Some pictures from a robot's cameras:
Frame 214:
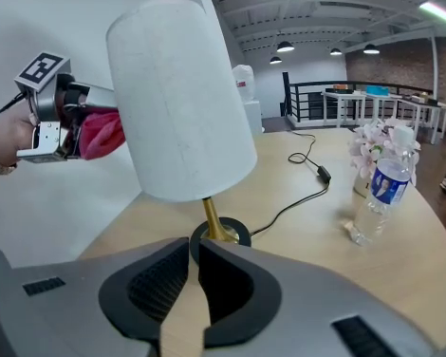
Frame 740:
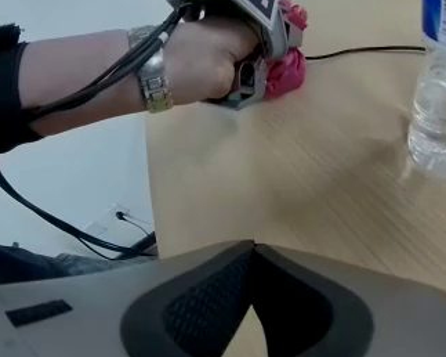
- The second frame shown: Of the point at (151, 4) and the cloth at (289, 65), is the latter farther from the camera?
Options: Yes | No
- No
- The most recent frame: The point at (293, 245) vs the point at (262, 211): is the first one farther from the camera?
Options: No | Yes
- No
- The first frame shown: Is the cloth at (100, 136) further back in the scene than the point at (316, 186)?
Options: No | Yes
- No
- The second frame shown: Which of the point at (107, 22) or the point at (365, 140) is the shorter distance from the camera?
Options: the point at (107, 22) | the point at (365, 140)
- the point at (365, 140)
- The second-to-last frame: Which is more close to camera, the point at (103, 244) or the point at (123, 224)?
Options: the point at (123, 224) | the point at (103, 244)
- the point at (103, 244)
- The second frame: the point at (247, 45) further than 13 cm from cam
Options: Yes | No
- Yes
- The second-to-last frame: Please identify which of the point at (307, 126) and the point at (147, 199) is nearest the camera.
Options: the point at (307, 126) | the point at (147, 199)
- the point at (147, 199)
